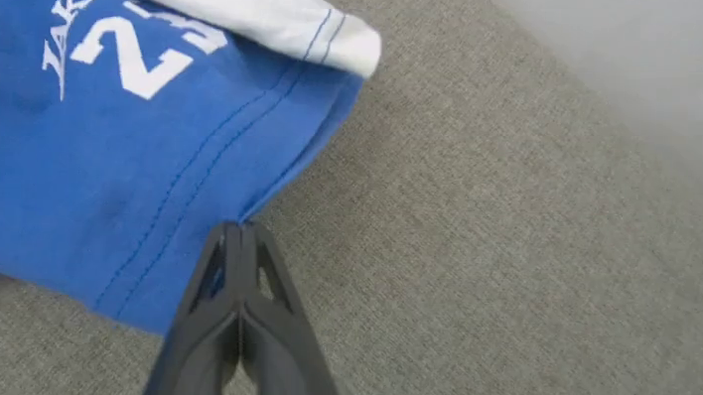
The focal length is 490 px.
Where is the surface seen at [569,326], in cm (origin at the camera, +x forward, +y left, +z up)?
(22.1, -8.5, -5.1)

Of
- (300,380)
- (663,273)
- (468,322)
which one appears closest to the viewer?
(300,380)

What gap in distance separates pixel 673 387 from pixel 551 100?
0.133m

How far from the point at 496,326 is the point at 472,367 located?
20 millimetres

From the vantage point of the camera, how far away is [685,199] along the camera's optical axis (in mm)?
270

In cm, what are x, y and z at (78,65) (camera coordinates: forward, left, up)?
(13.7, 8.4, 4.1)

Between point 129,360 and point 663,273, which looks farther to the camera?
point 663,273

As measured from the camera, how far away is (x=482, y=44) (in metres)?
0.251

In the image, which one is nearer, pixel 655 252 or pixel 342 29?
pixel 342 29

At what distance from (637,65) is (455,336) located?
23.7 cm

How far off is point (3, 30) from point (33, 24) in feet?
0.034

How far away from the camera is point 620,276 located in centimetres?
23.9

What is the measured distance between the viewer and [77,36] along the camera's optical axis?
5.48 inches

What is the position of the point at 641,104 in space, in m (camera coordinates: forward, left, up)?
(0.362, -0.187, 0.062)

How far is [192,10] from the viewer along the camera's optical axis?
15.1 cm

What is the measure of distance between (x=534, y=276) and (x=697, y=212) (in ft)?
0.347

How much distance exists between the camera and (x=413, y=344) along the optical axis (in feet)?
0.630

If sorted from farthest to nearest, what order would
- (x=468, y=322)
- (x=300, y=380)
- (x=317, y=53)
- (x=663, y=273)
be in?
(x=663, y=273) > (x=468, y=322) > (x=317, y=53) > (x=300, y=380)

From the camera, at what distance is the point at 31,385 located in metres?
0.141

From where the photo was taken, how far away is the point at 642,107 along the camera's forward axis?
364 millimetres

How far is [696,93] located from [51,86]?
356 mm

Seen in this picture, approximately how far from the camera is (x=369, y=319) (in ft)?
0.616
